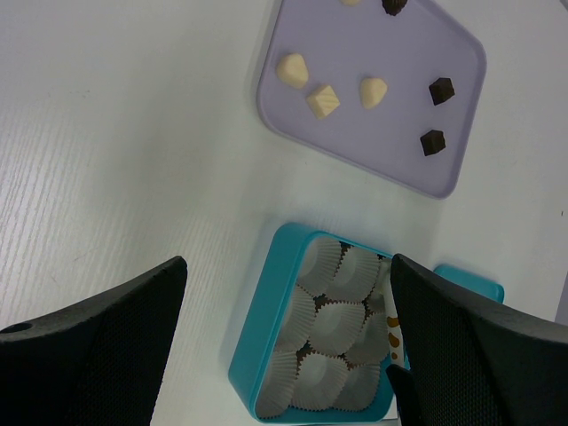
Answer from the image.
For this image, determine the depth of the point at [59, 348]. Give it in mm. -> ~68 millimetres.
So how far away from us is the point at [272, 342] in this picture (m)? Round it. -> ~0.31 metres.
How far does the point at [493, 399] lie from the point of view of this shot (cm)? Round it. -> ~7 centimetres.
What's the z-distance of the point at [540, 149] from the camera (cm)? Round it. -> ~59 centimetres.
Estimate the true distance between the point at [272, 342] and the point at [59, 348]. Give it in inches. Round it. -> ~10 inches.
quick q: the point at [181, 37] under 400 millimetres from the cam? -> Yes.
